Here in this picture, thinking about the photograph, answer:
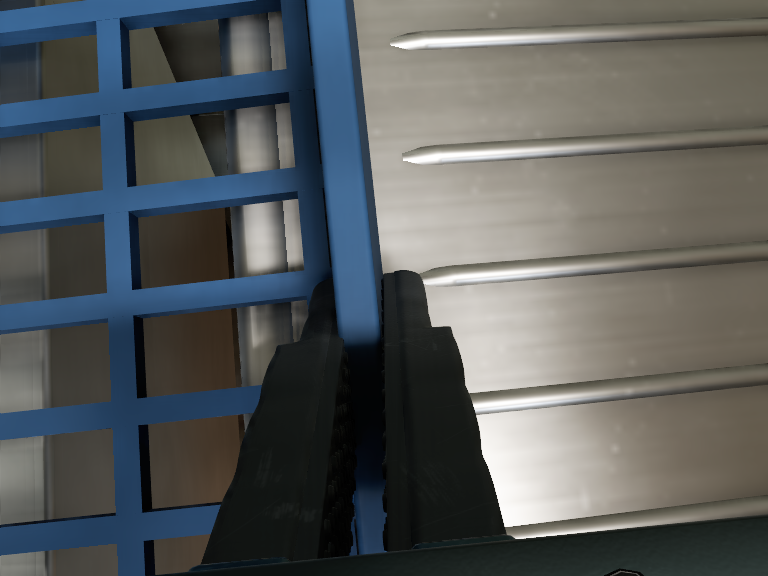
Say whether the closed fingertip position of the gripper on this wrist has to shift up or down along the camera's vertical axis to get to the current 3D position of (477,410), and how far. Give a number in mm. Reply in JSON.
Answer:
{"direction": "down", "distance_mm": 34}

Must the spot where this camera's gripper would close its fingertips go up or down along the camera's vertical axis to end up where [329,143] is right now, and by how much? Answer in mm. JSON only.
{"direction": "up", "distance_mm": 42}

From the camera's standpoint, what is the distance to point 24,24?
0.237 metres

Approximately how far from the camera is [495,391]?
0.788ft

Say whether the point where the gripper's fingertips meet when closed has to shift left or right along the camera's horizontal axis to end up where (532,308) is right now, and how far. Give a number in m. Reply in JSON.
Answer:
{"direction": "right", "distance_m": 0.056}

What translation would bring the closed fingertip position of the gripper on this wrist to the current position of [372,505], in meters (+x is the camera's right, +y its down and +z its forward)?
(0.001, 0.041, -0.053)

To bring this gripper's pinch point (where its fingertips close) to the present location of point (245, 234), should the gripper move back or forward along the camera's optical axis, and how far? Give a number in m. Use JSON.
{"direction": "forward", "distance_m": 0.026}

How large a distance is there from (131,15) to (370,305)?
0.478ft

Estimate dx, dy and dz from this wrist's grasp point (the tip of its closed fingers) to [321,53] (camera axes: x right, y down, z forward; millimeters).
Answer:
(-12, -65, -34)

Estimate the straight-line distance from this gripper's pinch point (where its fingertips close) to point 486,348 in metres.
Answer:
0.055

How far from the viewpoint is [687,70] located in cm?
27.1

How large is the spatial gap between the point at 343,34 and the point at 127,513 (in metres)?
0.151

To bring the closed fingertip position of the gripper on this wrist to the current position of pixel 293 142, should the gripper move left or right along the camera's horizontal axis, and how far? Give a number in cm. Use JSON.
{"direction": "left", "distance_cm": 2.6}

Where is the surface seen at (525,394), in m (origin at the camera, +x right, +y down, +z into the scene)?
(0.048, 0.036, 0.239)

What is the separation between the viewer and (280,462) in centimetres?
11.5

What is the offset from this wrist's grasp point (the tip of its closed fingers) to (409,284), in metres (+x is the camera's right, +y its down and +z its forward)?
(0.010, -0.008, -0.018)

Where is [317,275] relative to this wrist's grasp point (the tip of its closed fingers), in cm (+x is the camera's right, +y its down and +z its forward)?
(-1.7, -1.1, 1.0)

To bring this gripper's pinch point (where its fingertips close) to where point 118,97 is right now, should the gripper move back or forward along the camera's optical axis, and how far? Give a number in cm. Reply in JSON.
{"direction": "forward", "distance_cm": 2.3}

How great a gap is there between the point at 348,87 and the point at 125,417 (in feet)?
0.396

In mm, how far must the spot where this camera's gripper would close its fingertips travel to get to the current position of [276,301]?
34
